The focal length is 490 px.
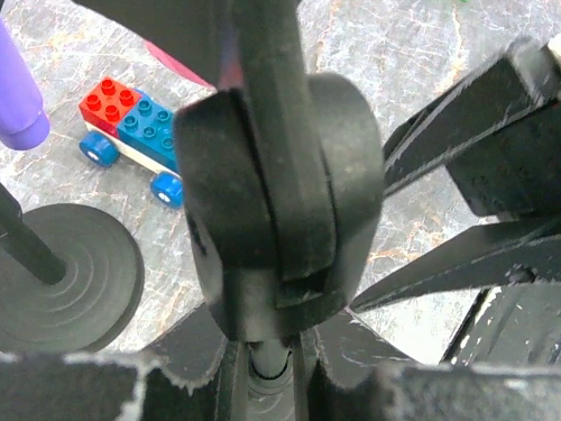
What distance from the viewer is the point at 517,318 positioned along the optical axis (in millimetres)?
355

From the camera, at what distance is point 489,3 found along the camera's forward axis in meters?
0.496

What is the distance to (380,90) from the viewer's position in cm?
43.1

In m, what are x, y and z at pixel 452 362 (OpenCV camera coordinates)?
(0.120, 0.105, 0.337)

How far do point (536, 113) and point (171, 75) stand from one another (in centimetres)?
31.8

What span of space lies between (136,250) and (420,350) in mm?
210

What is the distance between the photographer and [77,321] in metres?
0.306

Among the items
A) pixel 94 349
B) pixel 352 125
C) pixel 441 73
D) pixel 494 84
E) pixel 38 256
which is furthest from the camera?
pixel 441 73

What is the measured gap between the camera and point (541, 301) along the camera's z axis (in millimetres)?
362

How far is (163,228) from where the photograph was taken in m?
0.355

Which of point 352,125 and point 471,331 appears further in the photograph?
point 471,331

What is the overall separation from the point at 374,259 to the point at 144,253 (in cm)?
16.8

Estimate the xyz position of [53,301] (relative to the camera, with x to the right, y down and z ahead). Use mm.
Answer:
(-144, 58, 307)

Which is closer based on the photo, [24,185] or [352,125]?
[352,125]

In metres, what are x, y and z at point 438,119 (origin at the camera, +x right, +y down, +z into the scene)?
(0.058, -0.034, 0.179)

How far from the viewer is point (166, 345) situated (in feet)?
0.271

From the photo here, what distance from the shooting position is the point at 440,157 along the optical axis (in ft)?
0.602

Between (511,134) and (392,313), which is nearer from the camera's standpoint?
(511,134)

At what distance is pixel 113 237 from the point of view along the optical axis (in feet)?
1.092

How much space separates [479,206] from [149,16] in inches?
7.77

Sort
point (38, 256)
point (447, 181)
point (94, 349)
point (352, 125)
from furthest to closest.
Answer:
1. point (447, 181)
2. point (94, 349)
3. point (38, 256)
4. point (352, 125)

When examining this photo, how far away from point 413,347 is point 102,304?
21.2cm

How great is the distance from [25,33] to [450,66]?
38.2 centimetres
